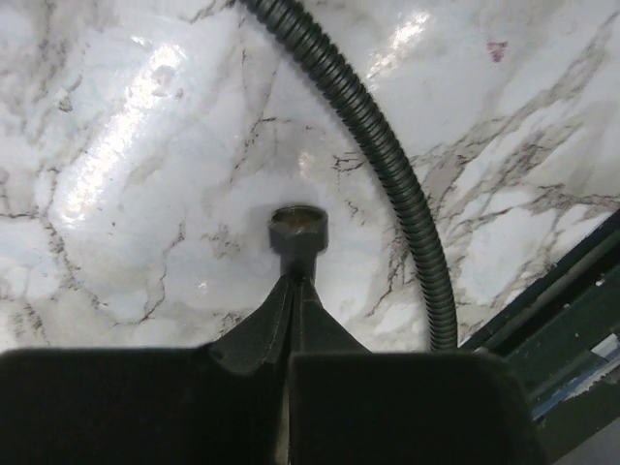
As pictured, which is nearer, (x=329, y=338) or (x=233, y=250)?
(x=329, y=338)

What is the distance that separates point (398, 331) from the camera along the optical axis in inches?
7.84

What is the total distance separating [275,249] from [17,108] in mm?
100

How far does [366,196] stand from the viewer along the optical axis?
16.0 cm

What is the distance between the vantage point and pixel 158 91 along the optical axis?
0.425 ft

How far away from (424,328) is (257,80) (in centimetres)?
14.7

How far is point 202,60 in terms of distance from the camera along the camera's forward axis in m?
0.127

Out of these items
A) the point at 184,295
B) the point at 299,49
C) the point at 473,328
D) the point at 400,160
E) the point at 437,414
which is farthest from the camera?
the point at 473,328

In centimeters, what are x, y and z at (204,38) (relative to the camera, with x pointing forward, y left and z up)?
(12.5, 3.6, 6.6)

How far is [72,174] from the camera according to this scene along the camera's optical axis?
0.450ft

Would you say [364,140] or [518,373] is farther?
[518,373]

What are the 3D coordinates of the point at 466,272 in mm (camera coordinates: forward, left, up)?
(188, -76, -18)

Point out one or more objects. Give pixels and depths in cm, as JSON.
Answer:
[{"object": "long ribbed flexible hose", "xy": [392, 170], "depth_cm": 14.3}, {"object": "hose nut", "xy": [298, 231], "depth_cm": 14.3}]

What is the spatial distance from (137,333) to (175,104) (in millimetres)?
105

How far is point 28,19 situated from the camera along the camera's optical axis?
115mm

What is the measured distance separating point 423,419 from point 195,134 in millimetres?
130

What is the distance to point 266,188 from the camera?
0.152m

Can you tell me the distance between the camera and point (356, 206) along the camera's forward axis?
16.2 cm
